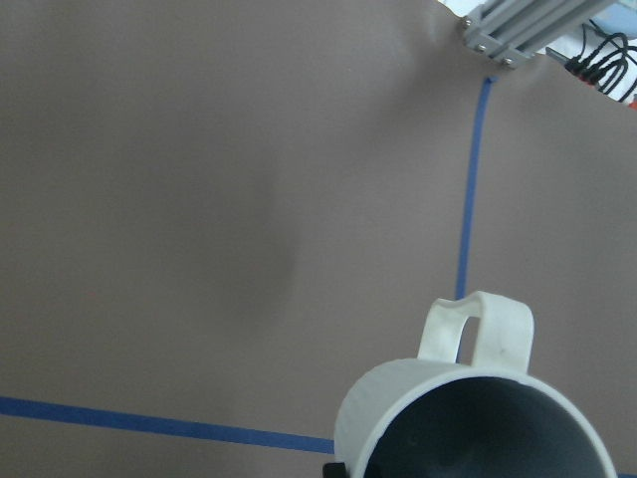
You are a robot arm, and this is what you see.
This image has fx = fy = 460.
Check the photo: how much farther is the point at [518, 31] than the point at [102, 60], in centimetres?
9.2 centimeters
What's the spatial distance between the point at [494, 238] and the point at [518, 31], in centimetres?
18.7 centimeters
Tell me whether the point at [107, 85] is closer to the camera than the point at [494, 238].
yep
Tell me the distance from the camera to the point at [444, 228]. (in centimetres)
41.0 centimeters
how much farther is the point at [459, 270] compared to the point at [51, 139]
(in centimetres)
10.6 centimeters
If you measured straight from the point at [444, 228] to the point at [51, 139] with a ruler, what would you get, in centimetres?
31.1 centimeters
